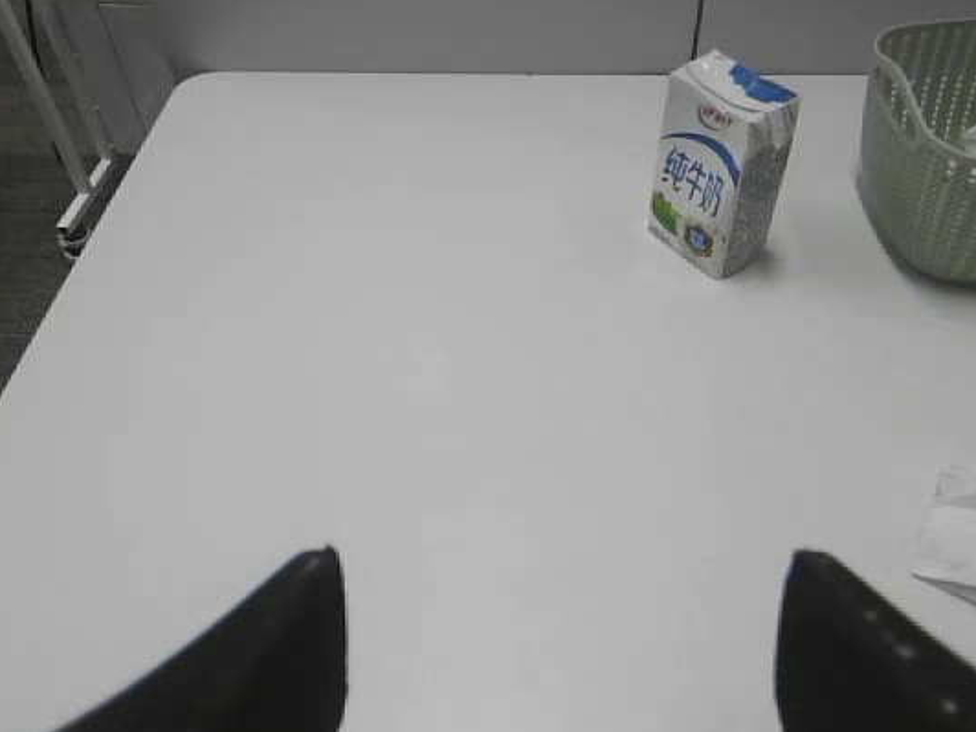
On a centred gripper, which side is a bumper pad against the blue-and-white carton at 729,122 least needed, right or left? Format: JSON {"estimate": "left"}
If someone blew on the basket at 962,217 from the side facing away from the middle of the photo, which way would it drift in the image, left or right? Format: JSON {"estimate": "left"}
